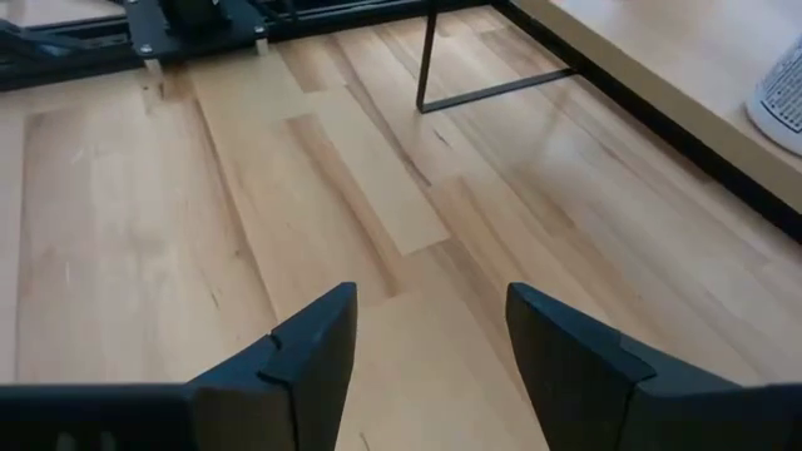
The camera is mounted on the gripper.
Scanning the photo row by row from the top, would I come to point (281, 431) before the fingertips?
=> No.
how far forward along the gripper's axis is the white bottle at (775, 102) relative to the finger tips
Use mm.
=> About 64 millimetres.
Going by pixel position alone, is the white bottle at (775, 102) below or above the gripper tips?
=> In the camera image, the white bottle at (775, 102) is above the gripper tips.
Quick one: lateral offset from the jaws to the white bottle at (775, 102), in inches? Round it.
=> From here, 5 inches right.
